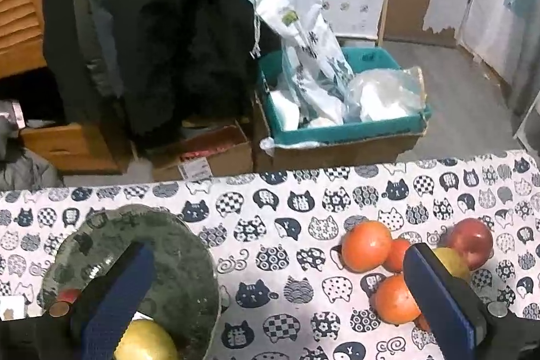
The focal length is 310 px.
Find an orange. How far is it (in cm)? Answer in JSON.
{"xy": [366, 246], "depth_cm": 33.2}
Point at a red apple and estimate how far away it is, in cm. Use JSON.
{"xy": [470, 237], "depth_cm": 33.3}
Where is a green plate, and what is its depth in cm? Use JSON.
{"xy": [181, 299], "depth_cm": 33.0}
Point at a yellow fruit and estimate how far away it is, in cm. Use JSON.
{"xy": [145, 353], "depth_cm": 23.5}
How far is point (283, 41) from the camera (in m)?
0.55
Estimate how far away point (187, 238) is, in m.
0.34
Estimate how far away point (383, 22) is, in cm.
74.7
